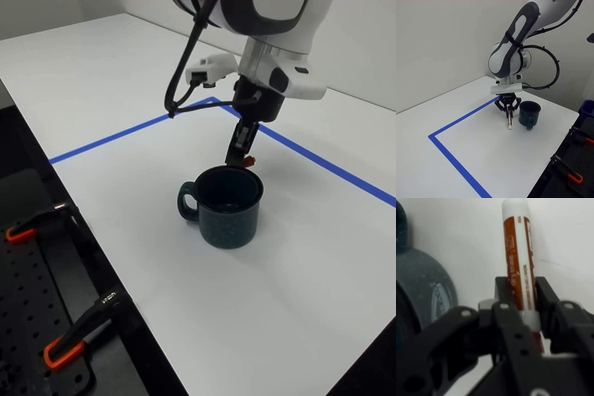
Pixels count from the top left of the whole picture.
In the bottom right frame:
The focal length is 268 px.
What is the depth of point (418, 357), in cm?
9.3
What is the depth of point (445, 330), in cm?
10.7
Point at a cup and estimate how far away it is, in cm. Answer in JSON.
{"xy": [418, 275], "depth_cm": 14.9}
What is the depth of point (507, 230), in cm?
17.5
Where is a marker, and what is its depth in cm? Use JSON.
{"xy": [519, 250], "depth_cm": 16.6}
